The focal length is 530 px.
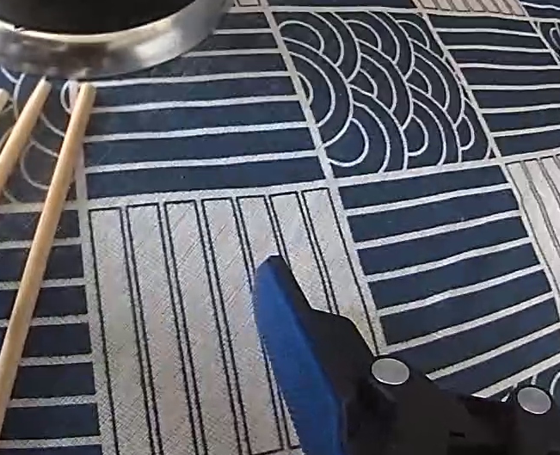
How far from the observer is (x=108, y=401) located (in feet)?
0.392

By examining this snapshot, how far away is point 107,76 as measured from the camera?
0.157m

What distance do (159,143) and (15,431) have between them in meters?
0.091

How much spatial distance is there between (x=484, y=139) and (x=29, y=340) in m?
0.166

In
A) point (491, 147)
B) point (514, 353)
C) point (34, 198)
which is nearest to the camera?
point (34, 198)

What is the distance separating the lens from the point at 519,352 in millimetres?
156

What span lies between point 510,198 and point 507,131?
3.1 cm

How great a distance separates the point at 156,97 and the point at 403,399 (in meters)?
0.118

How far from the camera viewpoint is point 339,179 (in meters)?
0.164

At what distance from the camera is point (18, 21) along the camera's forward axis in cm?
14.1

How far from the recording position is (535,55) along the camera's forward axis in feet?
0.733

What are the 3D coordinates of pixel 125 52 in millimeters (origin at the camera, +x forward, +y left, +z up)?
(156, 48, 55)

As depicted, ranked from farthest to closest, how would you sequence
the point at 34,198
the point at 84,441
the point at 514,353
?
the point at 514,353 > the point at 34,198 > the point at 84,441

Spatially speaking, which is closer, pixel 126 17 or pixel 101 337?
pixel 101 337

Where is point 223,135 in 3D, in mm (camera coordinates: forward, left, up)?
(159, 17, 28)

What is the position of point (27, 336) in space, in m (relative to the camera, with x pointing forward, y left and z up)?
(0.119, 0.060, -0.029)

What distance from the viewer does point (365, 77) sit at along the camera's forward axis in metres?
0.185

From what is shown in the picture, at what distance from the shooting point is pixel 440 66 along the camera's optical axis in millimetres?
200

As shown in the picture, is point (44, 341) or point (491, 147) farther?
point (491, 147)

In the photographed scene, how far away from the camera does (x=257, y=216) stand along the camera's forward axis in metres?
0.151

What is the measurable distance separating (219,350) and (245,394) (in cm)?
1.3

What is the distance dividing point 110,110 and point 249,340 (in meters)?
0.080

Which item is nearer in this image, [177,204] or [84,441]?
[84,441]
